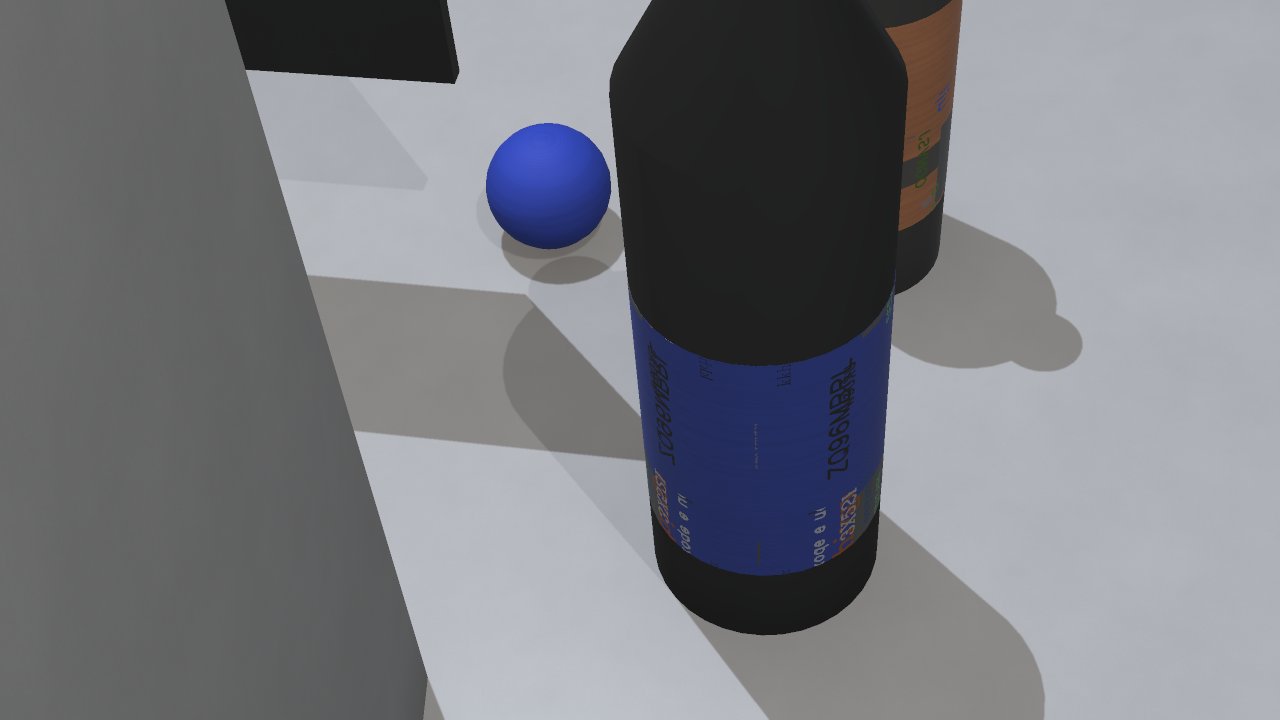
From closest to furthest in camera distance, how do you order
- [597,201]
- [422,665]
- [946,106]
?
[422,665] < [946,106] < [597,201]

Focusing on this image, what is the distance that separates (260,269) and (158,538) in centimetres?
10.2

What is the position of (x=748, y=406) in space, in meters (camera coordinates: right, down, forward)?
(0.035, 0.015, 0.551)

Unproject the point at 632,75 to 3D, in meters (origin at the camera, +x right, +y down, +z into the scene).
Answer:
(-0.002, -0.082, 0.492)

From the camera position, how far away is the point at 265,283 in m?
0.44

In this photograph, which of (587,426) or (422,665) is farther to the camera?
(587,426)

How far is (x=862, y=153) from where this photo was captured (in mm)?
483

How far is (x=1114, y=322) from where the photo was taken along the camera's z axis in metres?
0.74

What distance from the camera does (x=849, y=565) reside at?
0.64 metres

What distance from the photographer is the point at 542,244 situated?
0.78m

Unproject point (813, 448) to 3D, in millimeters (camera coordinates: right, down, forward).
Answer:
(58, 29, 571)

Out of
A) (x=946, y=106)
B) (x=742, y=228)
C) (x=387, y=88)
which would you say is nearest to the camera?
(x=742, y=228)

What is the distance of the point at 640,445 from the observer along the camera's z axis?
2.350ft

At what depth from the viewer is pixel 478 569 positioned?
68.0cm

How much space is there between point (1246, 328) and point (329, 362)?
42.0 cm

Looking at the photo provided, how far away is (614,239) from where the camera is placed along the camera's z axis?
79.8 cm

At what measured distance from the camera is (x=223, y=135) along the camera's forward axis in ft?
1.35

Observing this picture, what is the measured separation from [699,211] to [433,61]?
0.800ft

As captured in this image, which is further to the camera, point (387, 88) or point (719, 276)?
point (387, 88)

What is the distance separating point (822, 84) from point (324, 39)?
0.30 m

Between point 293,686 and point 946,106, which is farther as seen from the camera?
point 946,106

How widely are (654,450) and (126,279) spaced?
0.29 m

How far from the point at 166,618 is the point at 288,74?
579 mm
